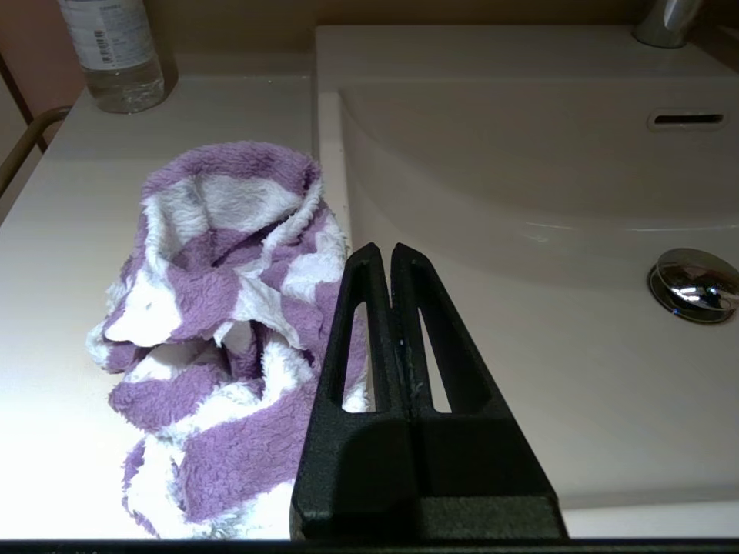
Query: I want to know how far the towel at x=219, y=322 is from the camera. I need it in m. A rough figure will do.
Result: Roughly 0.17 m.
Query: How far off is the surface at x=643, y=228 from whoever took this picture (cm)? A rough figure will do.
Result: Roughly 44 cm.
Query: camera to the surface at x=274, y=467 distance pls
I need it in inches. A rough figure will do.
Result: Roughly 6 in.
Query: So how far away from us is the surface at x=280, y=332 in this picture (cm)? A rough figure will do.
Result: Roughly 18 cm.
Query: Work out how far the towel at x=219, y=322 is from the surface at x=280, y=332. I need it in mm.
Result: Roughly 22 mm.
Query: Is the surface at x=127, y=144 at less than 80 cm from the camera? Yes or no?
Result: Yes.
